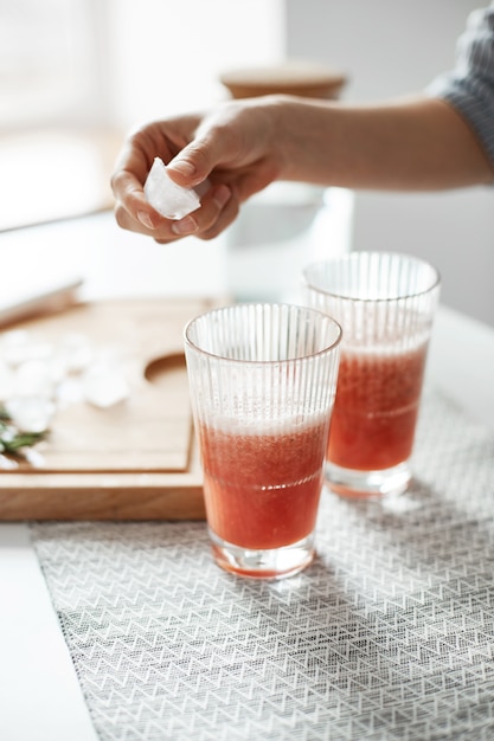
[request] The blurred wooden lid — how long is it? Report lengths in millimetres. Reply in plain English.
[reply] It's 99mm long.
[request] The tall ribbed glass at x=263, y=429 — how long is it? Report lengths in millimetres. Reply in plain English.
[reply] It's 145mm long.
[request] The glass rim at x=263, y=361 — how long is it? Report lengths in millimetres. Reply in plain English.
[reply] It's 83mm long.
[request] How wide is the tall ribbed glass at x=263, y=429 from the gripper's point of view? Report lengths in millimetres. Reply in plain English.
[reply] Looks like 69mm.
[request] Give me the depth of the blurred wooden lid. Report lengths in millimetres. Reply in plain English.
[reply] Looks like 1022mm.
